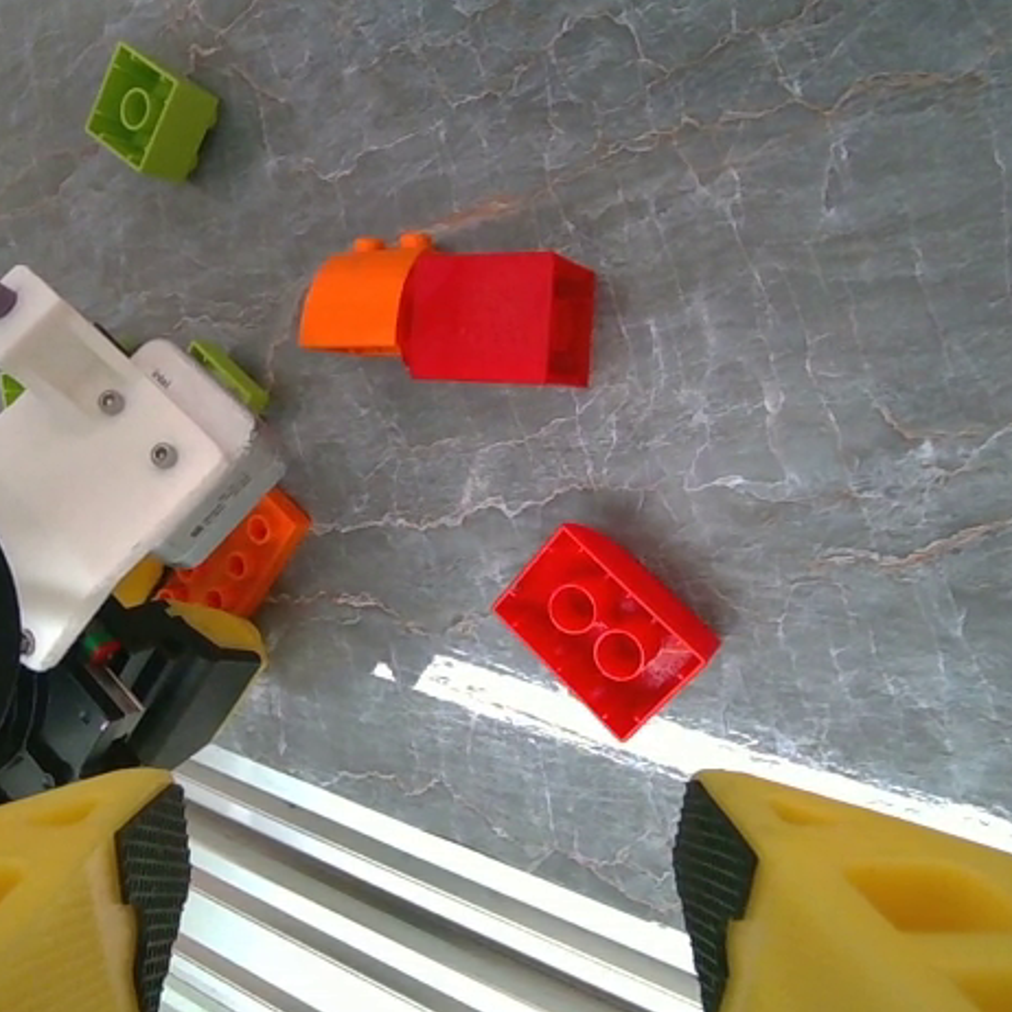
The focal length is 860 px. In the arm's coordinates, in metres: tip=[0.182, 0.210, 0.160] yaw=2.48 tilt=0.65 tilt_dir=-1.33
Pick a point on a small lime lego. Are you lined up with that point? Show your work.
Small lime lego: at (152, 110)
Going straight down, the gripper lands at: (723, 591)
Offset right in the picture ~ -0.174 m
Offset up in the picture ~ 0.143 m
Picture right, in the arm's axes = (cos(yaw), sin(yaw)) = (cos(2.48), sin(2.48)) = (-0.789, 0.614)
Picture up, in the arm's axes = (-sin(yaw), cos(yaw)) = (-0.614, -0.789)
Move = offset right * picture right + offset up * picture up = -0.174 * (-0.789, 0.614) + 0.143 * (-0.614, -0.789) = (0.049, -0.220) m
Goal = tip + move = (0.182, 0.210) + (0.049, -0.220) = (0.231, -0.010) m
Distance to move = sqrt(0.049**2 + (-0.220)**2) = 0.225 m
Lined up (within 0.02 m)? 0.225 >= 0.02, so no
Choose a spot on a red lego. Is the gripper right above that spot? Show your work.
Red lego: at (605, 631)
Going straight down, the gripper lands at: (723, 591)
Offset right in the picture ~ -0.023 m
Offset up in the picture ~ -0.009 m
Picture right, in the arm's axes = (cos(yaw), sin(yaw)) = (cos(2.48), sin(2.48)) = (-0.789, 0.614)
Picture up, in the arm's axes = (-sin(yaw), cos(yaw)) = (-0.614, -0.789)
Move = offset right * picture right + offset up * picture up = -0.023 * (-0.789, 0.614) + (-0.009) * (-0.614, -0.789) = (0.024, -0.007) m
Goal = tip + move = (0.182, 0.210) + (0.024, -0.007) = (0.206, 0.203) m
Distance to move = sqrt(0.024**2 + (-0.007)**2) = 0.025 m
Lined up (within 0.02 m)? 0.025 >= 0.02, so no
